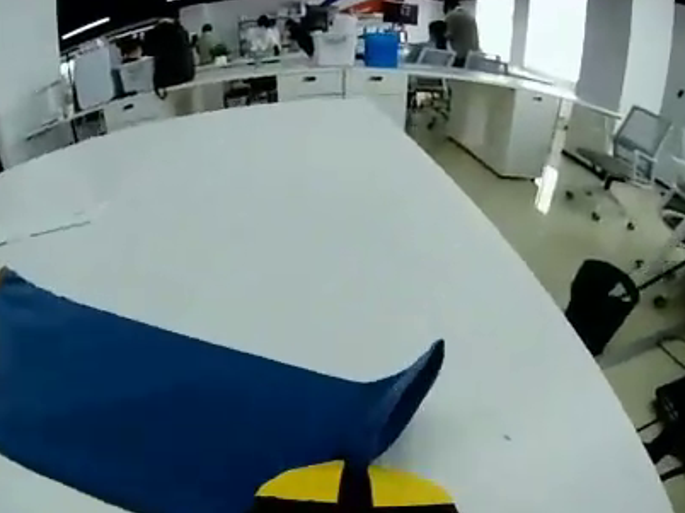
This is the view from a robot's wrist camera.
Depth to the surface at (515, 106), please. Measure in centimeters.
Maybe 225 cm.

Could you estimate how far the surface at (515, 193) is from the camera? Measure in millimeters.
Close to 2310 mm.

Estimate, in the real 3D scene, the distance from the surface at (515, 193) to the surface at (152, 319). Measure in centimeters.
Estimated: 253 cm.

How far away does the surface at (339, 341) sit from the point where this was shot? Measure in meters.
It's 0.21 m away.

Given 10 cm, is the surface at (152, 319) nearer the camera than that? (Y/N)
N

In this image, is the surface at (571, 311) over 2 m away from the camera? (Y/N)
N

